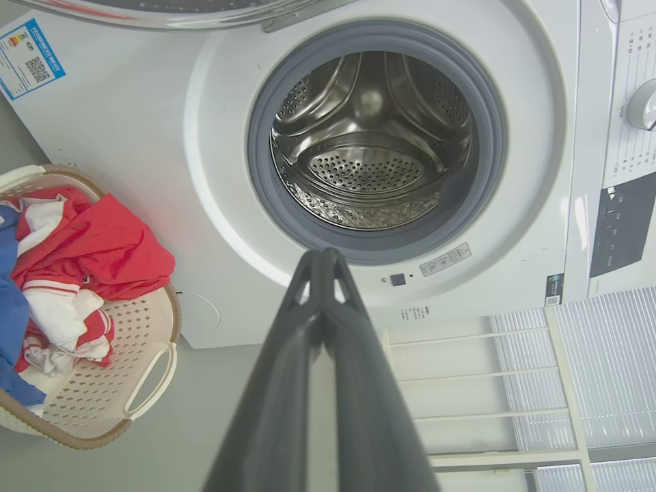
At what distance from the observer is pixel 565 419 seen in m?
1.743

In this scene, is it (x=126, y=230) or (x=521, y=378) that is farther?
(x=521, y=378)

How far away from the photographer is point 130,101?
428 millimetres

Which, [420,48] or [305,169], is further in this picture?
[305,169]

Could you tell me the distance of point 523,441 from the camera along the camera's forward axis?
178.6 cm

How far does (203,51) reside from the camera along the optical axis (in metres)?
0.391

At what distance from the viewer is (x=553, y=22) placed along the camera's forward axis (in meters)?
0.327

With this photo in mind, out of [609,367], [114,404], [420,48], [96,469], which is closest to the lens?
[420,48]

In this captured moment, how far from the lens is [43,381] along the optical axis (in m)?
0.458

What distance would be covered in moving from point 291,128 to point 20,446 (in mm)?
556

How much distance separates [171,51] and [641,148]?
23.42 inches

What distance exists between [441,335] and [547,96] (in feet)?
6.016

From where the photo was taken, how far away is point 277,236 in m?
0.546

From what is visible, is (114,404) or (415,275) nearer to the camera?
(114,404)

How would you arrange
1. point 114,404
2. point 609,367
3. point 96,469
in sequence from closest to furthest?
point 114,404
point 96,469
point 609,367

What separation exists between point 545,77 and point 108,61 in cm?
52.1

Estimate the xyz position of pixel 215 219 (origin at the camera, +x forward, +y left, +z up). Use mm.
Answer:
(523, 175, 42)

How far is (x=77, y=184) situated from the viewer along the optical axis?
41.5 centimetres

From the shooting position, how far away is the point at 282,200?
0.518 m

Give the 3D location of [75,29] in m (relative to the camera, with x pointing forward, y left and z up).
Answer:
(0.386, 0.304, 0.260)

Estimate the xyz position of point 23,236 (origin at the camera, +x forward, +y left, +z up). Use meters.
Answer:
(0.382, 0.351, 0.010)

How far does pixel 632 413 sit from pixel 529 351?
563 millimetres

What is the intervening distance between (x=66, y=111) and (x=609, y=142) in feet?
2.335
